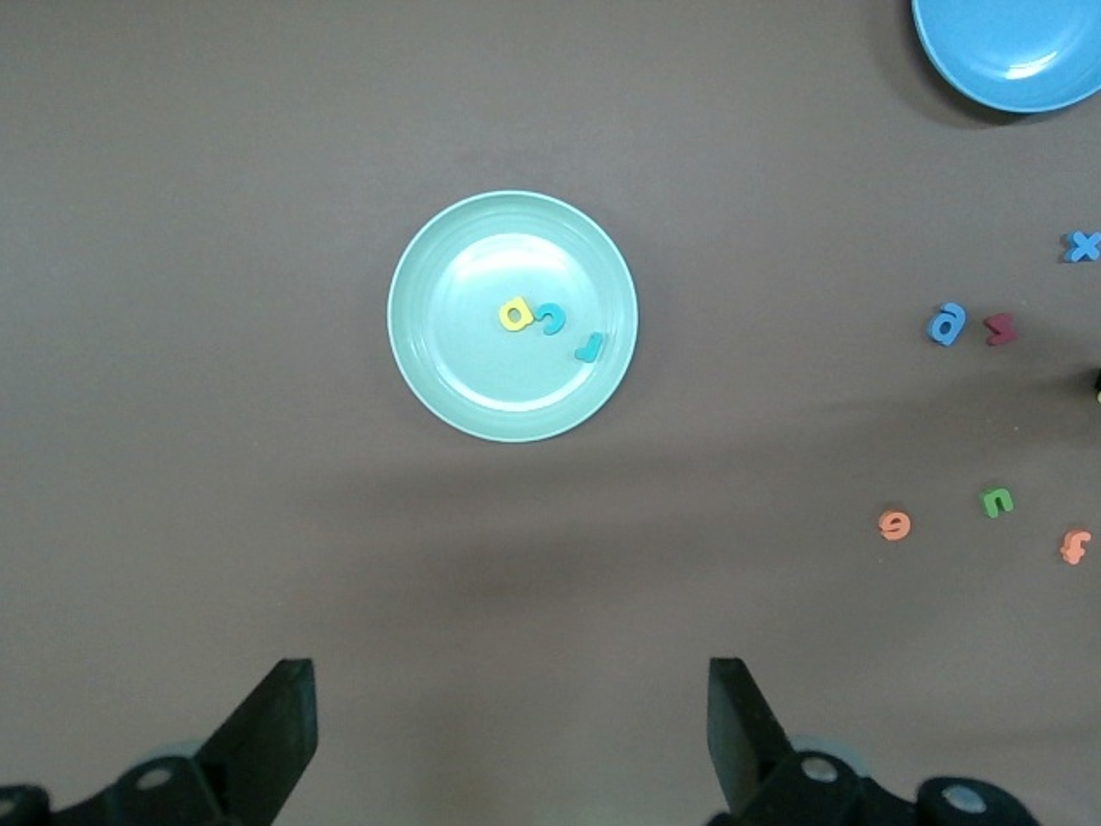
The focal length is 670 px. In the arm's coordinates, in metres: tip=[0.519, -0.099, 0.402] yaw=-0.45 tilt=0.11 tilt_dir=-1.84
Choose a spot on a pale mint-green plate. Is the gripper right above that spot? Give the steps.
Pale mint-green plate: at (499, 382)
Going straight down, the gripper lands at: (534, 403)
Gap right in the image ≈ -0.027 m
Gap up in the image ≈ 0.018 m
Image right, in the arm's axes = (cos(yaw), sin(yaw)) = (cos(-0.45), sin(-0.45)) = (0.900, -0.435)
Image up, in the arm's axes = (-sin(yaw), cos(yaw)) = (0.435, 0.900)
Move = gap right · image right + gap up · image up = -0.027 · (0.900, -0.435) + 0.018 · (0.435, 0.900) = (-0.016, 0.028) m
New position = tip + move = (0.519, -0.099) + (-0.016, 0.028) = (0.503, -0.071) m
Distance to move = √((-0.016)² + 0.028²) = 0.032 m
Lined up (within 0.02 m)? 0.032 ≥ 0.02, so no
